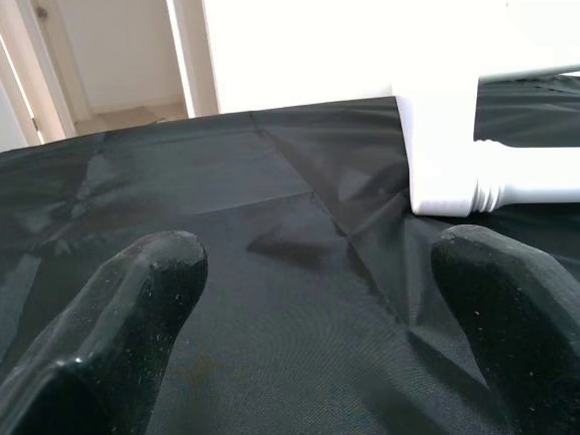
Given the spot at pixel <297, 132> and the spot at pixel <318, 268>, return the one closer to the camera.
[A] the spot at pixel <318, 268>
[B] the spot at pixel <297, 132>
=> A
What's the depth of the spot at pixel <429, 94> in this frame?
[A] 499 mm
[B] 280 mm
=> B
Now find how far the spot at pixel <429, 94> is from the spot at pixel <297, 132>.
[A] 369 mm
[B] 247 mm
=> B
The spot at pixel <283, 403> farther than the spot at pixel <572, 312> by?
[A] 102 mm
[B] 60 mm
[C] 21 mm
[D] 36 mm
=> A
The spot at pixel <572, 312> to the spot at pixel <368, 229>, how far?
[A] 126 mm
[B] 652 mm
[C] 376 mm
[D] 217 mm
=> D
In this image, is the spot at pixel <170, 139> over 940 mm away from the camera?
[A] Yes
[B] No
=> B
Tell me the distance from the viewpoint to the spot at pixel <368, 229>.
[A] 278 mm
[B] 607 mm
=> A
